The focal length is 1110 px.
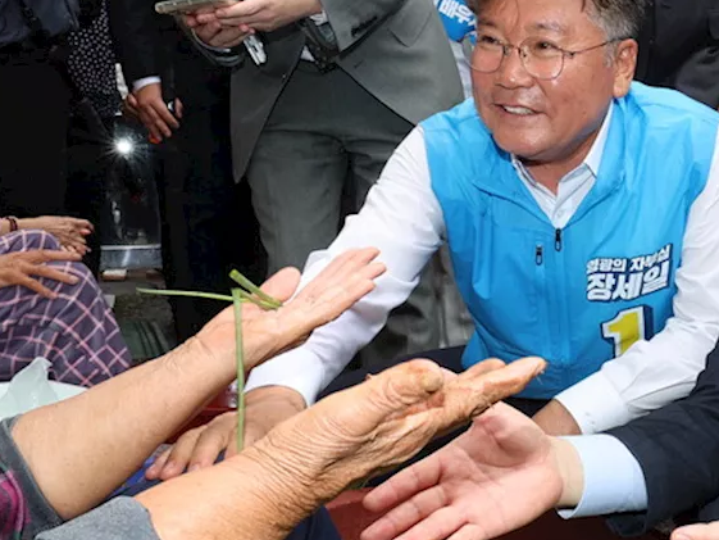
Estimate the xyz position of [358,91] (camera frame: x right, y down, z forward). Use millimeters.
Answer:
(-3, -435, 2688)

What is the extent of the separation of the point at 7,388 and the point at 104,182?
2.83 metres

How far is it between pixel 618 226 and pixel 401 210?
419 millimetres

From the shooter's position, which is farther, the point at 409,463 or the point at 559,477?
the point at 409,463

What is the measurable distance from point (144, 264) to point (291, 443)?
442cm

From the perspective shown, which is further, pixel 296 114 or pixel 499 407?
pixel 296 114

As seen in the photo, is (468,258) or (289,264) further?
(289,264)

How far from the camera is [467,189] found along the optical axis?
212 cm

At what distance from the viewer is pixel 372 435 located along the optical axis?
3.66 feet

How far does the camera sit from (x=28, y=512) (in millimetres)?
1370

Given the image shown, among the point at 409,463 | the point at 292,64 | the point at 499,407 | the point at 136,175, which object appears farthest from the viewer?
the point at 136,175

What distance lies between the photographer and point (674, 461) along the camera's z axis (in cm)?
163

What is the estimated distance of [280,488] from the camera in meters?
1.06

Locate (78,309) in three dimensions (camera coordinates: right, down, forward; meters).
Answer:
(-0.69, 0.10, 2.75)

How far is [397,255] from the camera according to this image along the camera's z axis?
7.15 ft

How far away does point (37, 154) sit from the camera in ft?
11.8

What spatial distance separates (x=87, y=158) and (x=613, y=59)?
3.05 meters

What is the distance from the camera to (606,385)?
1.96 metres

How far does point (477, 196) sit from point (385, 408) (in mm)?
1090

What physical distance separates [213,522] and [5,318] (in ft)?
5.87

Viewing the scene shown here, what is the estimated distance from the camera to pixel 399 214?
2176mm

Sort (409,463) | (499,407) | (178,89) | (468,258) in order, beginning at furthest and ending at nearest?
(178,89)
(468,258)
(409,463)
(499,407)

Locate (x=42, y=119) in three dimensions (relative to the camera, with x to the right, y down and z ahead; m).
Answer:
(-1.02, -0.48, 3.58)
